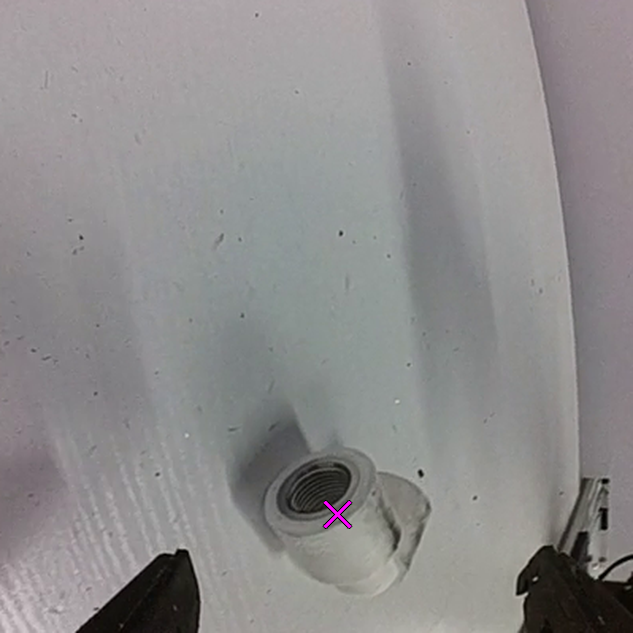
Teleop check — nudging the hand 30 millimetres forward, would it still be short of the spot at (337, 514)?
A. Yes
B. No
A
